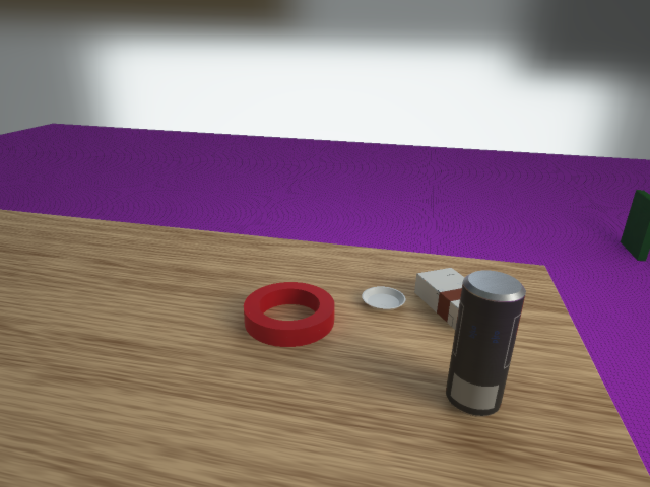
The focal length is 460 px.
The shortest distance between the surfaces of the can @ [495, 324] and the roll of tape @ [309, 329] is 0.15 m.
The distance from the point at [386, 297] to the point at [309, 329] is 0.15 m.
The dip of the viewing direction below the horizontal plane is 24°.
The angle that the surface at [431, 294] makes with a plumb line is 1°.
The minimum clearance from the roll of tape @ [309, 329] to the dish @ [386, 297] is 0.05 m.
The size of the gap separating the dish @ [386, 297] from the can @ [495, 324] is 0.14 m.
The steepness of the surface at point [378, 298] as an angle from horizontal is 1°.
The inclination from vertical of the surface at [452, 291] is 90°.
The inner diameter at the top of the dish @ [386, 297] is 0.06 m.
